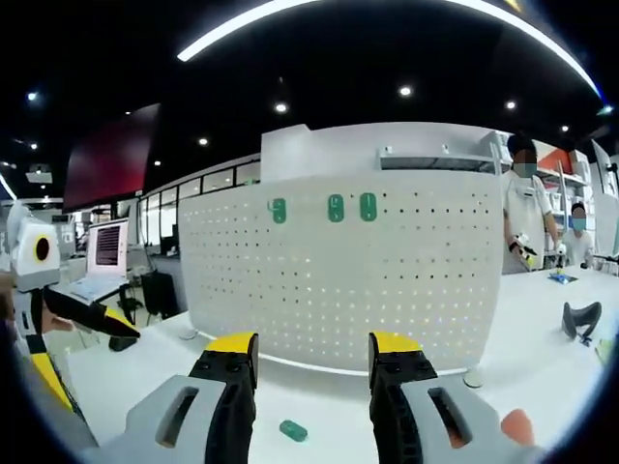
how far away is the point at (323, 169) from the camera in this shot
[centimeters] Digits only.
275.2
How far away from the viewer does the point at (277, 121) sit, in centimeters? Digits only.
284.4
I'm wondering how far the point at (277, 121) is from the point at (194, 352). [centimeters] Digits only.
329.2
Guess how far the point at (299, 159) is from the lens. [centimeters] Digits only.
271.0
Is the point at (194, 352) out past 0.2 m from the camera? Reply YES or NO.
YES
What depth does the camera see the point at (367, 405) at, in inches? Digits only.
9.5
